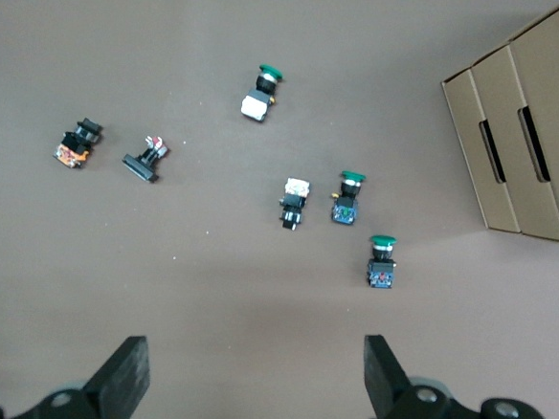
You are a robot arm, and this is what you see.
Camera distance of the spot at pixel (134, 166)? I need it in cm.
Around 55.6 centimeters.
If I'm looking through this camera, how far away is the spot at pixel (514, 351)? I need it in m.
The depth is 0.591 meters.
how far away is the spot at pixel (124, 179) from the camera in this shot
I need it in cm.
The camera is 58.5 centimeters from the spot at pixel (124, 179).
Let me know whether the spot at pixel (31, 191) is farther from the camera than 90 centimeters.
No
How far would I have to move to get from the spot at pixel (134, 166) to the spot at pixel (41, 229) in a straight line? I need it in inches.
Looks like 7.7 inches.
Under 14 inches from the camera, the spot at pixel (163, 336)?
No
